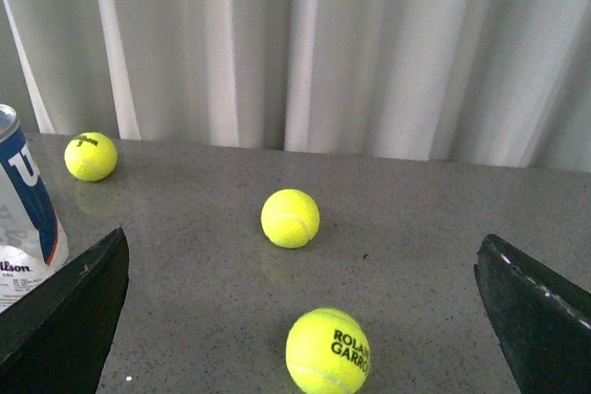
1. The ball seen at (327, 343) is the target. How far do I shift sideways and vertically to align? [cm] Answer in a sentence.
The planar move that aligns the end effector with the ball seen at (327, 343) is 4.2 cm to the right and 21.8 cm down.
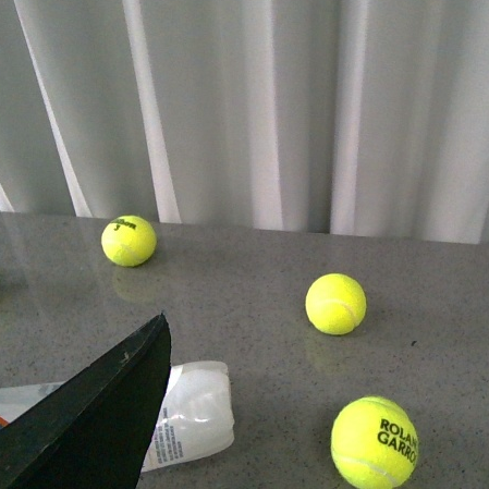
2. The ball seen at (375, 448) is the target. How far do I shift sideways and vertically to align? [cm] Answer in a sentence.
The planar move that aligns the end effector with the ball seen at (375, 448) is 4.0 cm to the right and 22.2 cm down.
